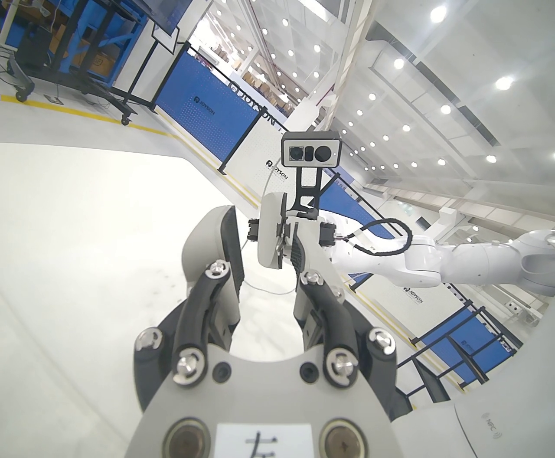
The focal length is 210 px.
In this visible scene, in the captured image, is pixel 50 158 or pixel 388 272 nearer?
pixel 50 158

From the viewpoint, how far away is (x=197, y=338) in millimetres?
73

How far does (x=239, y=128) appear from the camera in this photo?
115.66 inches

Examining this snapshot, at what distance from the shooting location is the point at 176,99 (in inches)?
118.90

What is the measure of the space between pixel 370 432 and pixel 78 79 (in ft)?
9.958

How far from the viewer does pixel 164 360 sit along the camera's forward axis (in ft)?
0.249

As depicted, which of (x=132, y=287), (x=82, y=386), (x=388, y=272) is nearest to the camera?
(x=82, y=386)

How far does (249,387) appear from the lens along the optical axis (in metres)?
0.063

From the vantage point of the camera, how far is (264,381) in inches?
2.54

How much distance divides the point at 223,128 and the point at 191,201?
9.348ft

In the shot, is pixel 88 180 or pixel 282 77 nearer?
pixel 88 180

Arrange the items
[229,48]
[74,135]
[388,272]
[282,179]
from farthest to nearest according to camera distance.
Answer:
1. [229,48]
2. [282,179]
3. [74,135]
4. [388,272]

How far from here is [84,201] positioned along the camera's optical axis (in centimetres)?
32.0

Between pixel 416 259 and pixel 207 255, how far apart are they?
1.651 ft

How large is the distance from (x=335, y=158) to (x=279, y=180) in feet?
9.012

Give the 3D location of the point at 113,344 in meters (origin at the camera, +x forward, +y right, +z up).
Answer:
(0.215, -0.170, -0.125)

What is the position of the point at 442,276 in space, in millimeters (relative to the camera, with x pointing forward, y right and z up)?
(454, 396, -107)

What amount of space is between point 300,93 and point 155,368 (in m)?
7.911

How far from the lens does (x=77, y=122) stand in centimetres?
170.0

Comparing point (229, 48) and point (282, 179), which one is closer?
point (282, 179)

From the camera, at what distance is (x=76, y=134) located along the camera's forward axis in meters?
1.577

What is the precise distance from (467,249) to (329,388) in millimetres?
573

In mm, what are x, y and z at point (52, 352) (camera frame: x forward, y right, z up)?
(174, -202, -114)
